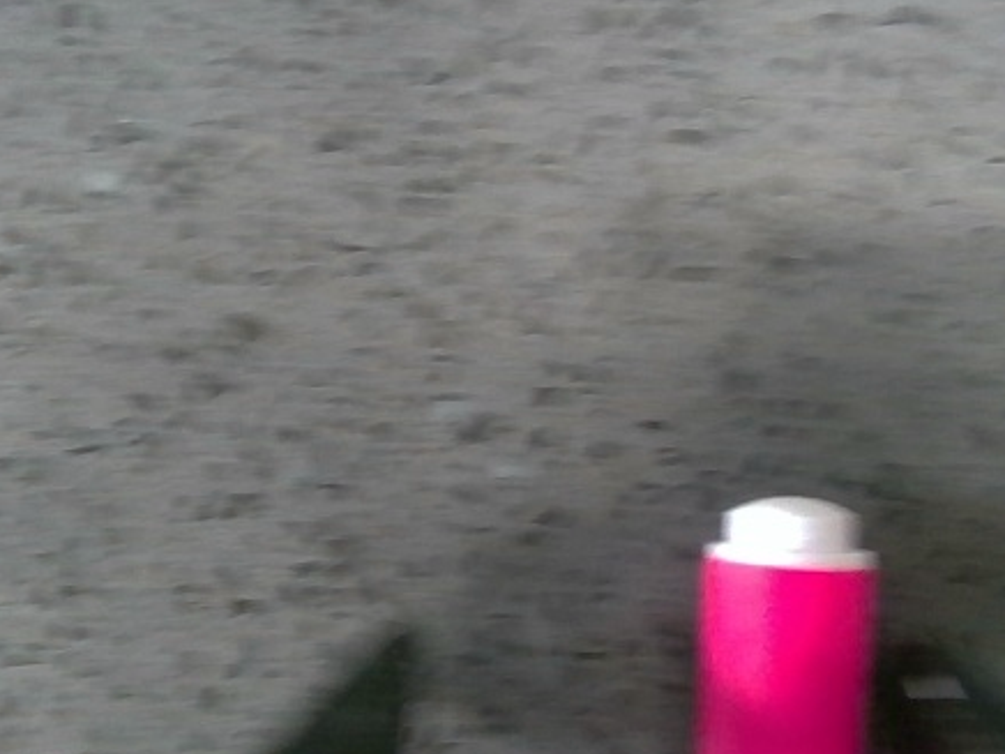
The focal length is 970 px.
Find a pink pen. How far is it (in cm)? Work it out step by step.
Position in the image: (784, 572)
Opposite edges: (697, 731), (863, 739)
Apparent size = √((863 - 697)² + (739 - 731)²) = 166 px
Actual size ≈ 1.5 cm
Distance from the camera = focal length · actual size / apparent size = 970 · 1.5 / 166 = 8.8 cm
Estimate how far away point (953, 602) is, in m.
0.096
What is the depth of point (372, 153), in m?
0.103
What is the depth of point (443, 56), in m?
0.101
